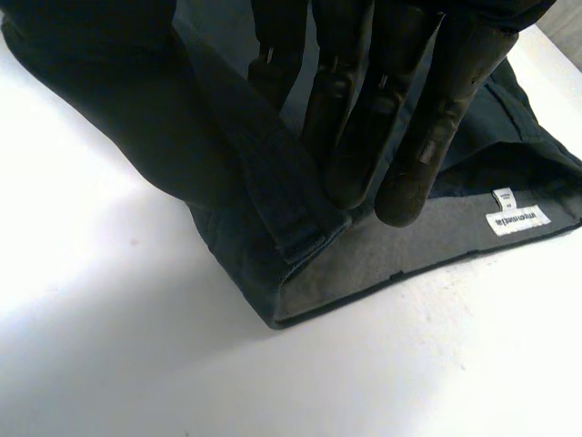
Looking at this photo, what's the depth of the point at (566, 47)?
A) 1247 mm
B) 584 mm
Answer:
B
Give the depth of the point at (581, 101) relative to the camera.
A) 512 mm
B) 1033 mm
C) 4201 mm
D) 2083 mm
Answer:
A
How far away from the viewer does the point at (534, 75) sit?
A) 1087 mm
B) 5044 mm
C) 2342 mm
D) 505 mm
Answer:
D
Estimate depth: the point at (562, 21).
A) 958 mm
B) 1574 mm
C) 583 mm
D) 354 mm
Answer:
C
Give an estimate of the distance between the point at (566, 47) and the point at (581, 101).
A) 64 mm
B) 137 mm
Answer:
B
